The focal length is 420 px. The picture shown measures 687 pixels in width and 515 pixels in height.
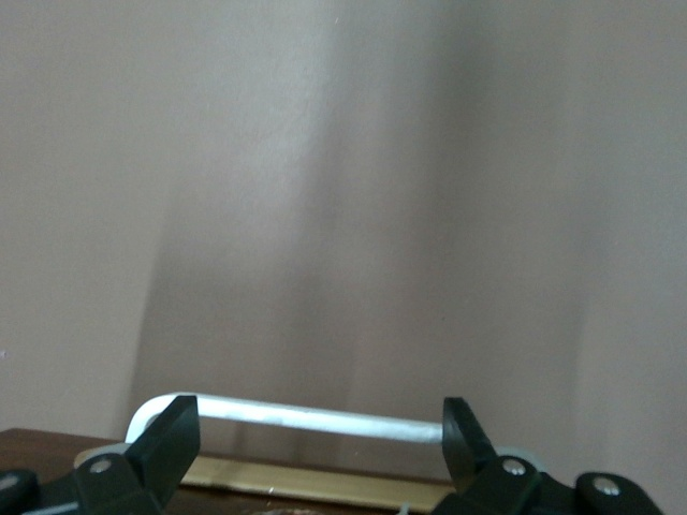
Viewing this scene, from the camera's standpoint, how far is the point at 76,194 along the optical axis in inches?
13.53

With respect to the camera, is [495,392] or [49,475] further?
[495,392]

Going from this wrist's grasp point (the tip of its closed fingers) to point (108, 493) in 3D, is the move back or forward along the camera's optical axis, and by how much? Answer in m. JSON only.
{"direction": "back", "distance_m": 0.070}

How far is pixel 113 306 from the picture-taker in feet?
1.105

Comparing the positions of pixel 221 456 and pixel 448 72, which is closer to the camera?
pixel 221 456

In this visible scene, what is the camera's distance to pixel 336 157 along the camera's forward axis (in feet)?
1.149

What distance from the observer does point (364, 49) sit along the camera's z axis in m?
0.359

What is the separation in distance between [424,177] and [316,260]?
115 millimetres

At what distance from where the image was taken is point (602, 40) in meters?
0.363

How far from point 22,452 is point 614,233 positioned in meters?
0.430

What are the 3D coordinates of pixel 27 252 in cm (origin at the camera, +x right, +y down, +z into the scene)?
(-26.3, -0.8, 33.9)

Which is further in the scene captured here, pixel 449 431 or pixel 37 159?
pixel 37 159

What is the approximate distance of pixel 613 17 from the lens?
0.365 meters

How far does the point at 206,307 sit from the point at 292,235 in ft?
0.299

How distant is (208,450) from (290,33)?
354 mm

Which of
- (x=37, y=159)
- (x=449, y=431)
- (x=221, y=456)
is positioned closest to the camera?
(x=449, y=431)

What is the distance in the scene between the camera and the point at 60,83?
1.152ft

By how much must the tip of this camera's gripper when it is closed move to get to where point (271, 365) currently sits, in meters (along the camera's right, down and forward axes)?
(-0.051, 0.021, 0.171)

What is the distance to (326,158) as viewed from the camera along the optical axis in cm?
35.0

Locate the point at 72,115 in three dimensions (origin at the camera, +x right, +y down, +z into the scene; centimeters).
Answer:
(-23.2, -12.4, 34.9)

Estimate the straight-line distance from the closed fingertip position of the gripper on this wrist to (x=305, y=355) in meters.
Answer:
0.174

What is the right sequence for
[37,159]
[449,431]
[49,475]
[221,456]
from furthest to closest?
[37,159] → [221,456] → [49,475] → [449,431]

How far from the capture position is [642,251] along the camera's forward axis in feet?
1.144

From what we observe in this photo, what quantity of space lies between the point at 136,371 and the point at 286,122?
0.238m

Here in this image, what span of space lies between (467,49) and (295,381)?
0.318m

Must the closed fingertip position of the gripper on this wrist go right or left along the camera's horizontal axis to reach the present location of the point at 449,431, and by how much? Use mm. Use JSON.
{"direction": "right", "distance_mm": 45}

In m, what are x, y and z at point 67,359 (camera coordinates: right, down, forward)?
(-0.226, 0.079, 0.332)
